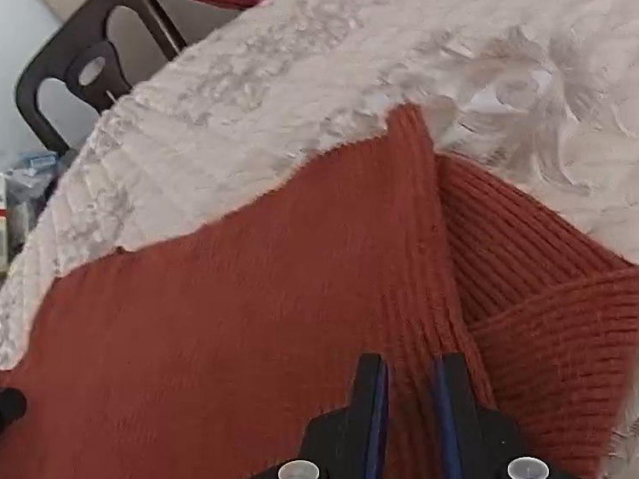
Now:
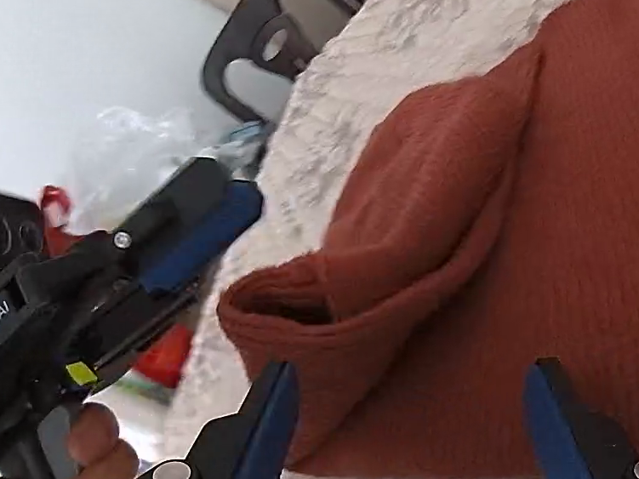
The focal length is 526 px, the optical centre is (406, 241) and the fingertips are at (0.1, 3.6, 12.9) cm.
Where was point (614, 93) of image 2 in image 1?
[352, 287]
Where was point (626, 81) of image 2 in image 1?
[367, 277]
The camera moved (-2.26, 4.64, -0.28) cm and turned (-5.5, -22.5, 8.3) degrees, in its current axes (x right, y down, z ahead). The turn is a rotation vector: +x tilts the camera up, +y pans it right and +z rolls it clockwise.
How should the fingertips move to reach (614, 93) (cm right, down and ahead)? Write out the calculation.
In image 1: (352, 287)
Lens distortion: too large to triangulate
Estimated depth ≈ 15.8 cm
Right of the camera ≈ 6.9 cm
Down from the camera ≈ -4.9 cm
Offset = (right, down, depth) - fingertips = (6.9, -4.9, 15.8) - (0.1, 3.6, 12.9) = (6.8, -8.5, 2.9) cm
Between the fingers? no
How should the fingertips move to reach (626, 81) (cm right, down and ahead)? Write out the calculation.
In image 1: (367, 277)
Lens distortion: too large to triangulate
Estimated depth ≈ 15.5 cm
Right of the camera ≈ 7.2 cm
Down from the camera ≈ -5.2 cm
Offset = (right, down, depth) - fingertips = (7.2, -5.2, 15.5) - (0.1, 3.6, 12.9) = (7.1, -8.8, 2.6) cm
Between the fingers? no
